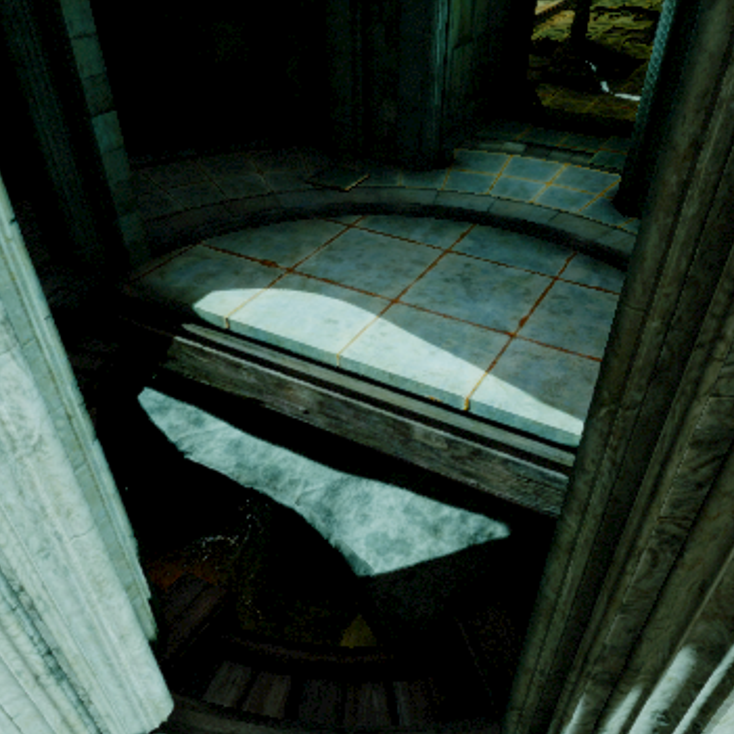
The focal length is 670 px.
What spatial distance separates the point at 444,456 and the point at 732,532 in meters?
4.93

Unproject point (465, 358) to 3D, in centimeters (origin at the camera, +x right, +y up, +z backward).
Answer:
(114, 5, -768)

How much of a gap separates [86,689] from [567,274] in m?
7.73

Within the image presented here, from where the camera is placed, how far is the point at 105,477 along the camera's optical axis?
3.80 metres

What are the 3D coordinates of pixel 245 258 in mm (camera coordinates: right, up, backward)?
(-1674, 1452, -9679)

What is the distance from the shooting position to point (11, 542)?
2.90m

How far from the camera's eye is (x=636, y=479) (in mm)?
2314

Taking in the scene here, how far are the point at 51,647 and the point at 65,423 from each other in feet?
3.89

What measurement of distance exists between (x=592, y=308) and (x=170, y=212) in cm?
649

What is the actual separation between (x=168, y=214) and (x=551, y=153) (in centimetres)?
701

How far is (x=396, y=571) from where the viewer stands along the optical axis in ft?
25.6

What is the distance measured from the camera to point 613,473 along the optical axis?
238cm

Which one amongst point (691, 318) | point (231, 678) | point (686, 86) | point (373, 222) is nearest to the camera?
point (686, 86)

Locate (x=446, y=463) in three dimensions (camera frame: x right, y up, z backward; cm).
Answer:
(87, -107, -710)

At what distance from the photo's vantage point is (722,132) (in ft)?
5.58

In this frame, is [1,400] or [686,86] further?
[1,400]

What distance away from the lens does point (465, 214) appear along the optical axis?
35.0 feet

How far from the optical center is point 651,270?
199 centimetres

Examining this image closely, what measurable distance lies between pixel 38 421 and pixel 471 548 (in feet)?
18.7

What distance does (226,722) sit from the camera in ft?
13.6

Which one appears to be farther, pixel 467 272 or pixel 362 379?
pixel 467 272

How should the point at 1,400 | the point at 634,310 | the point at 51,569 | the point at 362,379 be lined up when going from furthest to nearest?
the point at 362,379 > the point at 51,569 > the point at 1,400 > the point at 634,310

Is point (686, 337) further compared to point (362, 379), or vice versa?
point (362, 379)
